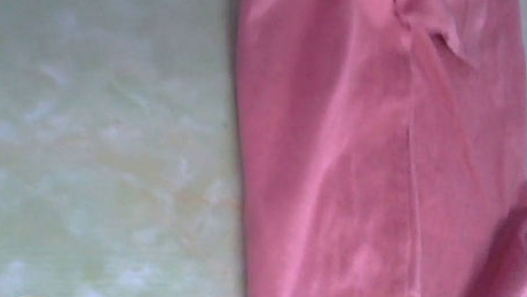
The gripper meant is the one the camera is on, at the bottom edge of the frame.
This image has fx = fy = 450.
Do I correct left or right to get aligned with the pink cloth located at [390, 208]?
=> Right
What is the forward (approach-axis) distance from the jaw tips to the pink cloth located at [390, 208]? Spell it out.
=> Sixteen centimetres
